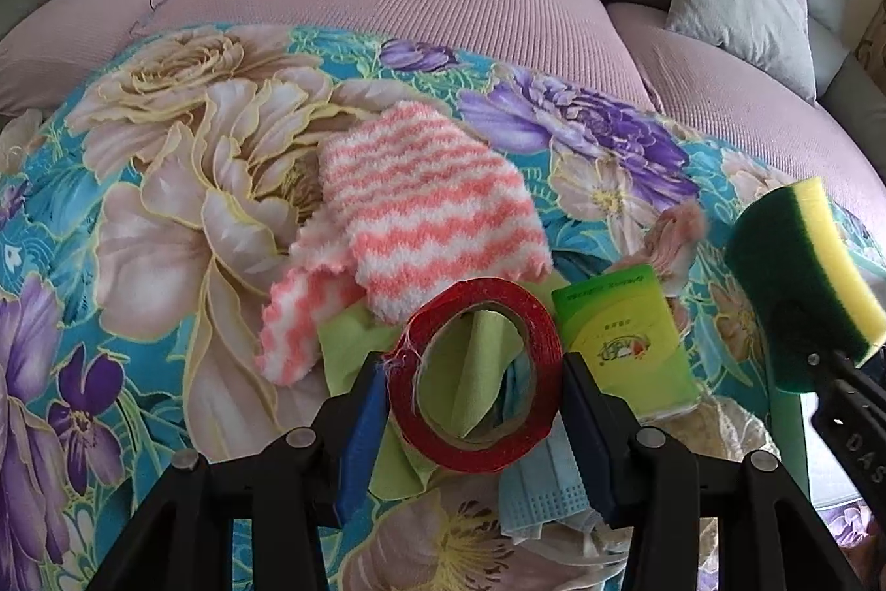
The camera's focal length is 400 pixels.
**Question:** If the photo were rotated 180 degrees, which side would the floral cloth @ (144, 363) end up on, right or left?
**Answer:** right

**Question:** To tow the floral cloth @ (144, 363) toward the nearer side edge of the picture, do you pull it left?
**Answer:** yes

